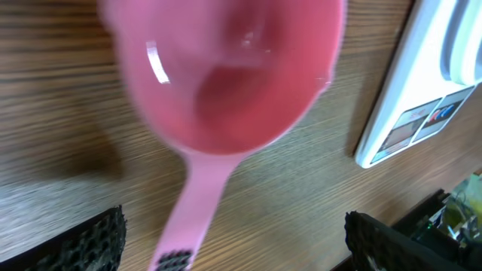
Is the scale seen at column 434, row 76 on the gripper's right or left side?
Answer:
right
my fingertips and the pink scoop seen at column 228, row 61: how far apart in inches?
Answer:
2.6 inches
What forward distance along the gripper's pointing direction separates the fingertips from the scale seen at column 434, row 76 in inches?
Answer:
4.2 inches
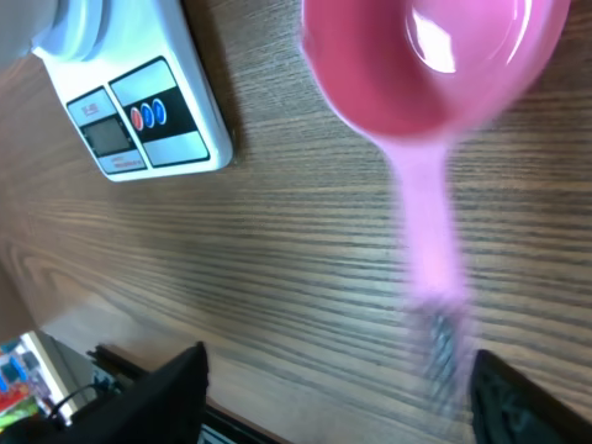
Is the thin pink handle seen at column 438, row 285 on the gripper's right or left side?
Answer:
right
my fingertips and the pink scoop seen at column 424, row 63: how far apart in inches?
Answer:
4.1 inches
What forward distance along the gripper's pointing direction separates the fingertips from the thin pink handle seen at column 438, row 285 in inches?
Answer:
3.1 inches
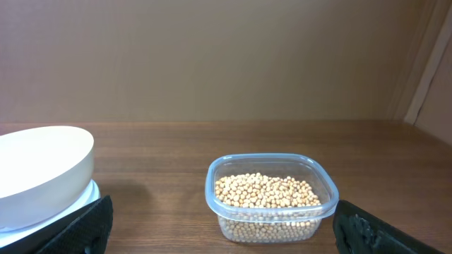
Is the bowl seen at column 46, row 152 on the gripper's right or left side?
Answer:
left
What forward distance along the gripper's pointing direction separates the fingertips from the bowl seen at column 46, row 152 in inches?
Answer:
9.2 inches
